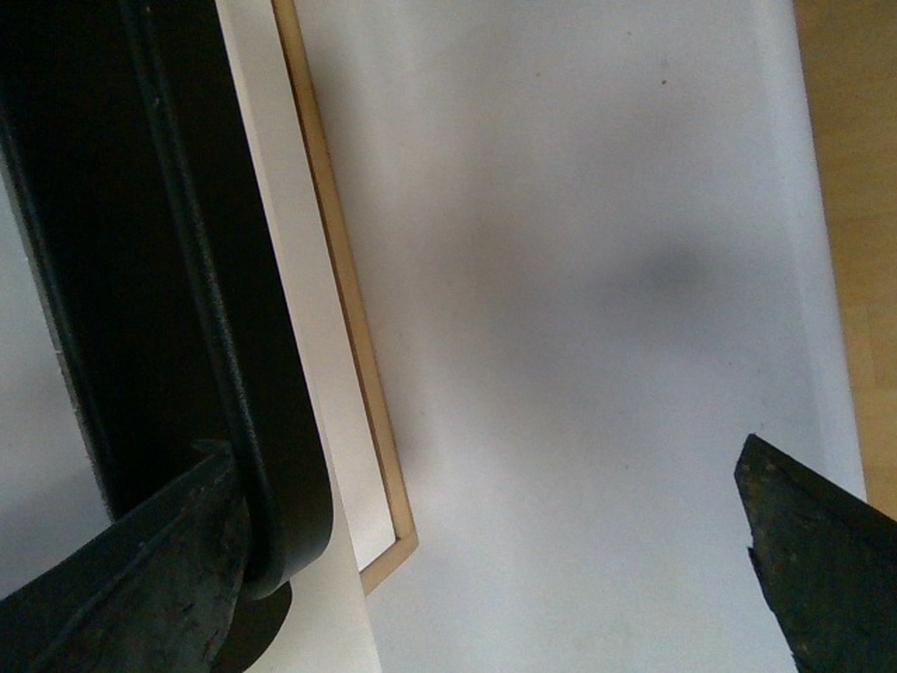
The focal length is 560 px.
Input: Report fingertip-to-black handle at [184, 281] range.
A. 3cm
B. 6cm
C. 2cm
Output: B.
